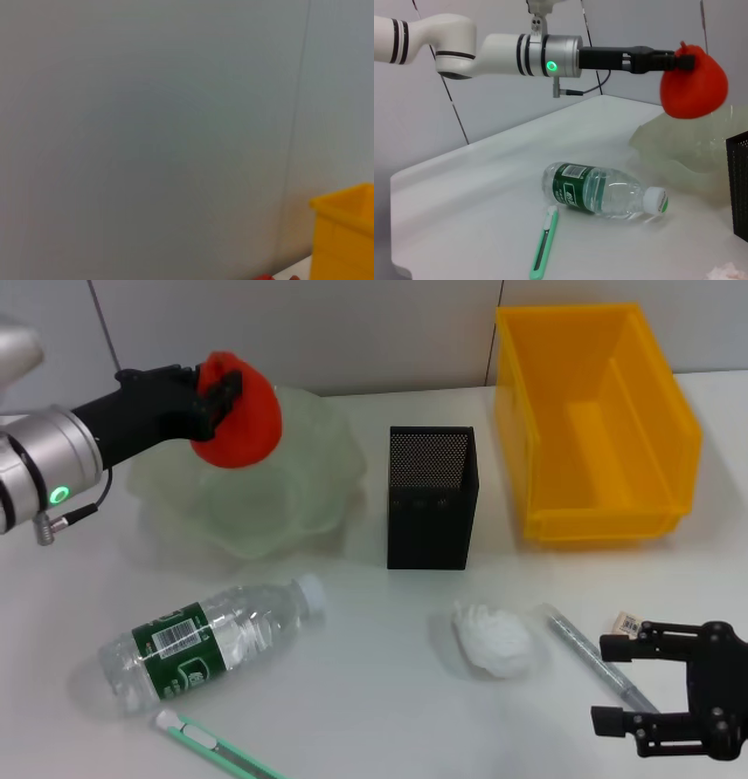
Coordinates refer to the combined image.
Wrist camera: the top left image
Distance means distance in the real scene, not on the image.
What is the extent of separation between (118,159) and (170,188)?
7.0cm

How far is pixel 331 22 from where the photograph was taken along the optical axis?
466 mm

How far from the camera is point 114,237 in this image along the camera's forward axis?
0.330 meters

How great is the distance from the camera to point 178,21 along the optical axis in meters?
0.323

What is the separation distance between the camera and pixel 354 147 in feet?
1.884

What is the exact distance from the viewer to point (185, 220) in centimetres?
38.1

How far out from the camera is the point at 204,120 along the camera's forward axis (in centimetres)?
36.7

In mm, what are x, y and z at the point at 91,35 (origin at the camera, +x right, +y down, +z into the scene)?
(-71, -82, 277)

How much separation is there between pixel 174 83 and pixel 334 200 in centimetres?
26.7

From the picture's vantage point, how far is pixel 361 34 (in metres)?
0.515

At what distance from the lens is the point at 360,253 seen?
1.317 feet

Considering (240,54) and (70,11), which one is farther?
(240,54)

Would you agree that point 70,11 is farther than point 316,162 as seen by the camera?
No

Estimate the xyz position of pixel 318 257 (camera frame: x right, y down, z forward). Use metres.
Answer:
(0.170, 0.146, 0.449)

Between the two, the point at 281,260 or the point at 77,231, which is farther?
the point at 281,260

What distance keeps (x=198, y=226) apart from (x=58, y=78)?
220mm

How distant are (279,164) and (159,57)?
231mm

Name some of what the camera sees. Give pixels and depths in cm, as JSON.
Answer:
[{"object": "yellow trash can", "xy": [346, 230], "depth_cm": 41.0}]
